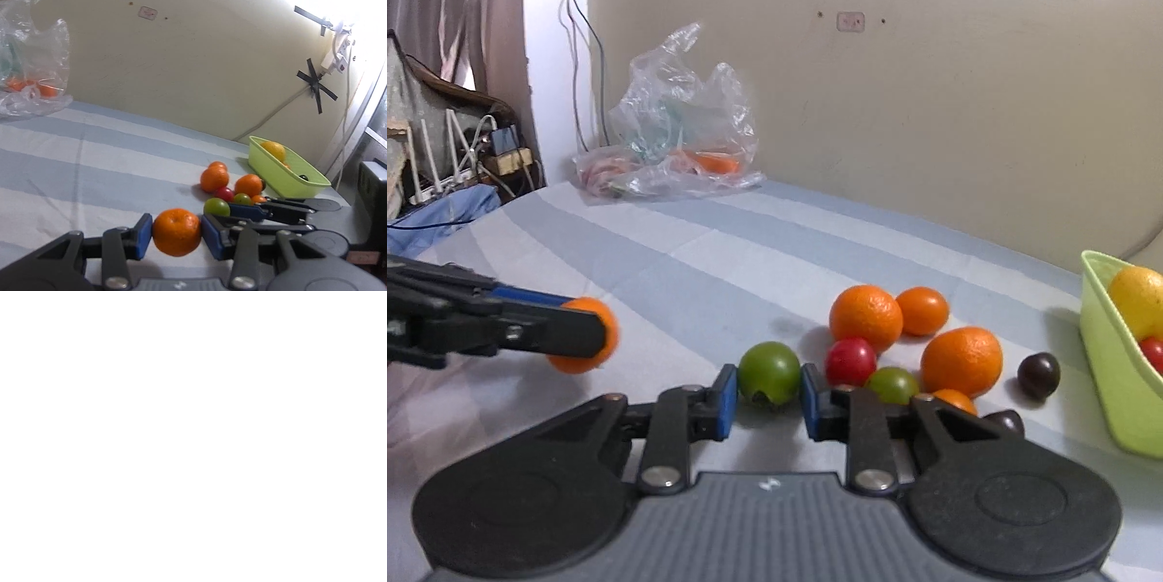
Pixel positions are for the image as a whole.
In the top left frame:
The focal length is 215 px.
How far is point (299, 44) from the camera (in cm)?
44.1
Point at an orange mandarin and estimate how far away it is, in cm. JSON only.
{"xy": [176, 235], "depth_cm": 13.5}
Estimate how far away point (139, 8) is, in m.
0.33
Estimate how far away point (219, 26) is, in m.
0.39
